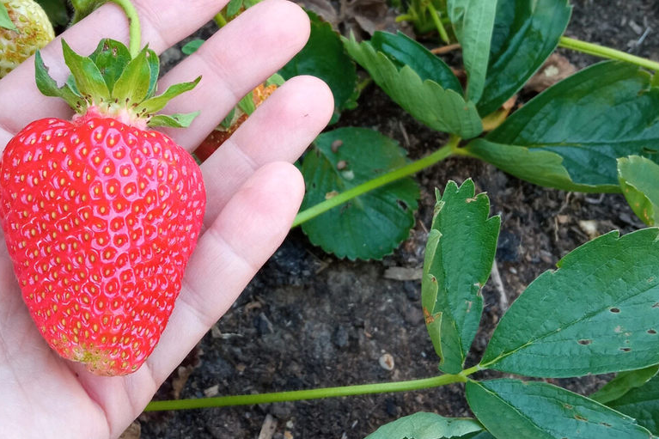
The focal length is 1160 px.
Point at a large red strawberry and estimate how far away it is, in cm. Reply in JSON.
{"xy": [100, 210], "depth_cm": 27.4}
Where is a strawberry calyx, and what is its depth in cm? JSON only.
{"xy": [116, 84], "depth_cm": 28.4}
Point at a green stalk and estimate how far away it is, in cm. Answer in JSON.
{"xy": [309, 393], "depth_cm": 33.0}
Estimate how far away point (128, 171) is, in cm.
27.6
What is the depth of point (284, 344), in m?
0.380
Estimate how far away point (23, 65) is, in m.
0.330
